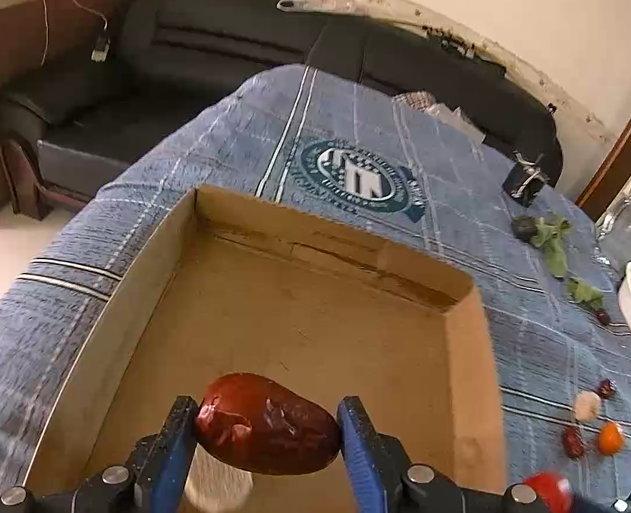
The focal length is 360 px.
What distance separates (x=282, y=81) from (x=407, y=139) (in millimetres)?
198

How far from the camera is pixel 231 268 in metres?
0.22

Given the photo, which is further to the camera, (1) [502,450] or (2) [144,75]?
(2) [144,75]

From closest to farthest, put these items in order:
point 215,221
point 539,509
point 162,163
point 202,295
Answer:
1. point 539,509
2. point 202,295
3. point 215,221
4. point 162,163

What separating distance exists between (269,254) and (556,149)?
1440 mm

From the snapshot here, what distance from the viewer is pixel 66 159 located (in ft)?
2.86

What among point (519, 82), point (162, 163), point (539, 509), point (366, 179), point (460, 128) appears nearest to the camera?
point (539, 509)

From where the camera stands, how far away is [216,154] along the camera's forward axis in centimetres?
30.1

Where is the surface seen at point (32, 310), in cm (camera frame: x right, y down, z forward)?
(-15.4, 2.4, 15.1)

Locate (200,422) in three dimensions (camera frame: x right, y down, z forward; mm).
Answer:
(-33, 48, 93)

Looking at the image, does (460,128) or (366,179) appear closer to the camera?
(366,179)

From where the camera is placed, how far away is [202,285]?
0.20 metres

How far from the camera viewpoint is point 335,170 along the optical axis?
1.168ft

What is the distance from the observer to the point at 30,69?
877 mm

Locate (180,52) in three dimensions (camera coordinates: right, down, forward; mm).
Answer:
(-473, -800, 1140)

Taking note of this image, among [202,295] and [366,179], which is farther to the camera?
[366,179]

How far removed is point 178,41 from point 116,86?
0.955 ft

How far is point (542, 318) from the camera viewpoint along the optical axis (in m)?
0.30

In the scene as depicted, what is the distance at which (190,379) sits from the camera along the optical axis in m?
0.16

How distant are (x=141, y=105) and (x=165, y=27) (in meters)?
0.37

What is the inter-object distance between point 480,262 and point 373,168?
0.15 metres

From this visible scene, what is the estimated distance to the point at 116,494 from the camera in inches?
2.16

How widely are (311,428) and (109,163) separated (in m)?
1.01
